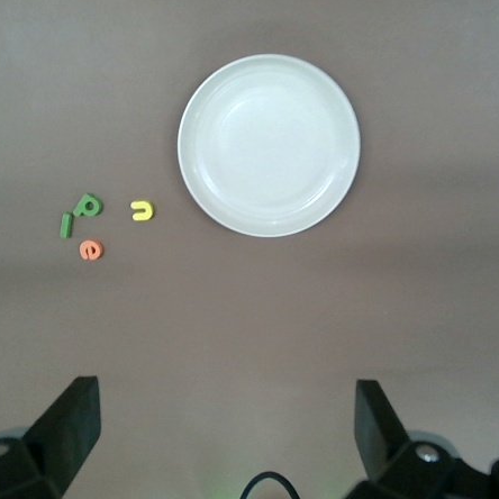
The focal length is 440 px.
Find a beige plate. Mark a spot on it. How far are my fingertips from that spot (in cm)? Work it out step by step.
Where the fingertips would meet: at (231, 389), depth ≈ 16.4 cm
Beige plate: at (269, 145), depth ≈ 49.5 cm
Ahead = object depth - fingertip depth = 49.5 - 16.4 = 33.1 cm
Right of the fingertips ≈ 2.1 cm
Down from the fingertips ≈ -15.7 cm
Straight-line distance = √(ahead² + right² + down²) = √(33.1² + 2.1² + (-15.7)²) = 36.7 cm
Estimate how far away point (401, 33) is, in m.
0.46
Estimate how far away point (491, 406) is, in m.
0.59
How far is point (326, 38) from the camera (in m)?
0.46
